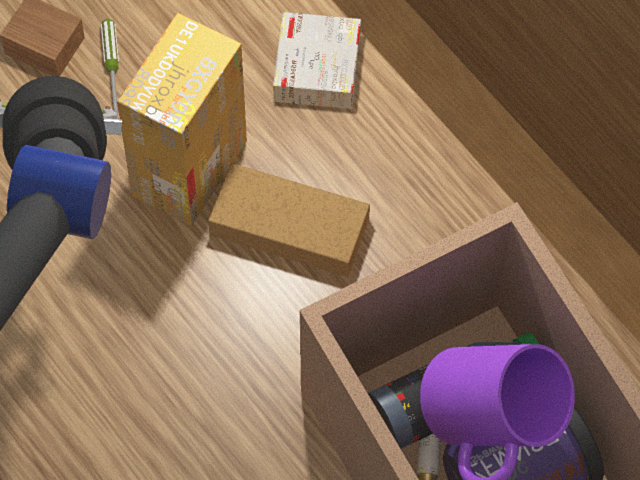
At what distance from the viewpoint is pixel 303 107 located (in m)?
2.144

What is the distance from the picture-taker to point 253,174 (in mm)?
2080

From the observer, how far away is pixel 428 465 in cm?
197.2

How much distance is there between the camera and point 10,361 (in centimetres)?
203.5

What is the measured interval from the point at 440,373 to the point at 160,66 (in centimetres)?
35.1

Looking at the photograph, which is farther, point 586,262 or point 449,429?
point 586,262

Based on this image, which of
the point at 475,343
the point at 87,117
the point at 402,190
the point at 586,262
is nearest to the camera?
the point at 87,117

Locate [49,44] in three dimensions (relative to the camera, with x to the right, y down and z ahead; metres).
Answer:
(-0.244, -0.176, 2.133)

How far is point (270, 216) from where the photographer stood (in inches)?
81.20

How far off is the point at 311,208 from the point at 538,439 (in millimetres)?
339

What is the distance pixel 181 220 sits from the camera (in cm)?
209.2

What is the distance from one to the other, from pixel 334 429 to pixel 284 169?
0.273 m

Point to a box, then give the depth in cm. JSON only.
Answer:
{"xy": [317, 60], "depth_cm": 213.0}

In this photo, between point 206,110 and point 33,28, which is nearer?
point 206,110

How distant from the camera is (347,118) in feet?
7.019

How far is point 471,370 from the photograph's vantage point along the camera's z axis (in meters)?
1.839

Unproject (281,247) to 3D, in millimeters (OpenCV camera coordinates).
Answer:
(-34, 7, 2060)

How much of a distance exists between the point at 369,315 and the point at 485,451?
144 millimetres
